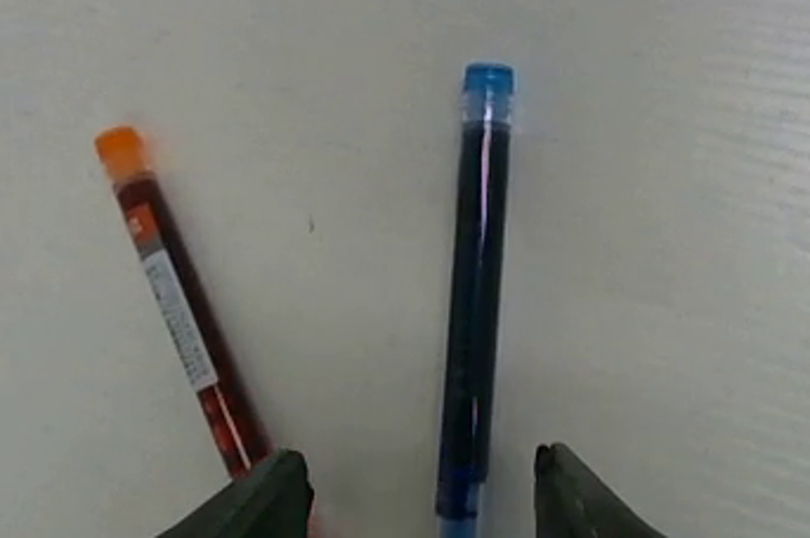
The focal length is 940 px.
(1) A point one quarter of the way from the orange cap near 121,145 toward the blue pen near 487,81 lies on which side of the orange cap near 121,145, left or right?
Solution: right
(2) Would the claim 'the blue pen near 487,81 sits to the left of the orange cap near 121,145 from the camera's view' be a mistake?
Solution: yes
